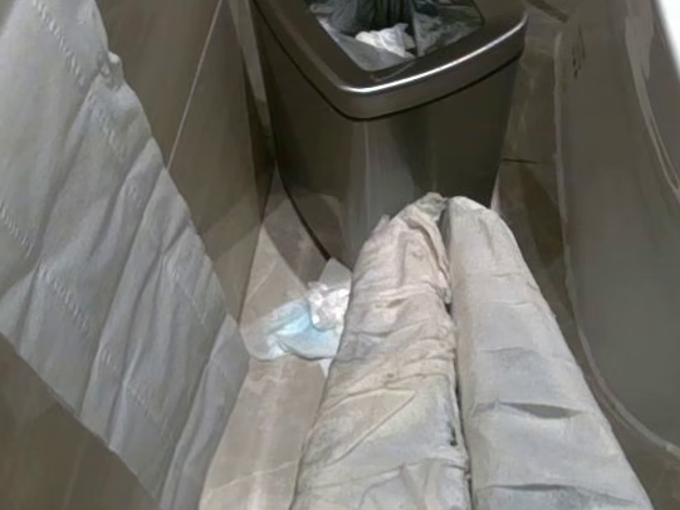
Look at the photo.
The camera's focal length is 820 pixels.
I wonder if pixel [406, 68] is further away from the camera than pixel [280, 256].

Nope.

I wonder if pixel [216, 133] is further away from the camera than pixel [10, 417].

Yep.

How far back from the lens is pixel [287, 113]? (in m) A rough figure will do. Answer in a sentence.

Its depth is about 0.73 meters.

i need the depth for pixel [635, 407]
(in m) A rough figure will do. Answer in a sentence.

It's about 0.76 meters away.

